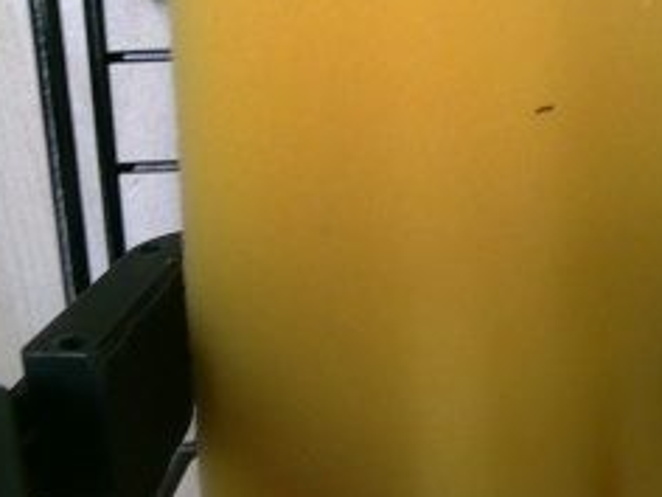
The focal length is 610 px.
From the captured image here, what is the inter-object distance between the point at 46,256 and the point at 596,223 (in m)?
0.128

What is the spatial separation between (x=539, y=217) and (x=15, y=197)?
12.6 cm

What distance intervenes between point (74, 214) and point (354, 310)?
55 millimetres

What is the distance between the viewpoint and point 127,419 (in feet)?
0.223

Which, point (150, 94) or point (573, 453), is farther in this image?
point (150, 94)

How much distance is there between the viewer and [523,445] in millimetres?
66

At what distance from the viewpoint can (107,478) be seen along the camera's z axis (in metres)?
0.065

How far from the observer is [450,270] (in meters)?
0.061

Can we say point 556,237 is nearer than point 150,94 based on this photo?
Yes

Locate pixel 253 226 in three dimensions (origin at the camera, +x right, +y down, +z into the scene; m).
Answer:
(-0.008, -0.002, 0.064)

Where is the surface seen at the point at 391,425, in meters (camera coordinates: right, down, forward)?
(0.007, 0.019, 0.066)

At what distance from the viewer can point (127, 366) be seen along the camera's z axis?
0.068 m

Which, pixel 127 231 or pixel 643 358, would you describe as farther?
pixel 127 231

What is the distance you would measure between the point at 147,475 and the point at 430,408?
3.4 centimetres

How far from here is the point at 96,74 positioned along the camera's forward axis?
10.1 cm

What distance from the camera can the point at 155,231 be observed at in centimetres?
14.5

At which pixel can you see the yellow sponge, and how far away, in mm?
[467,220], 60 mm

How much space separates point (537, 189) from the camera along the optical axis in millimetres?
59
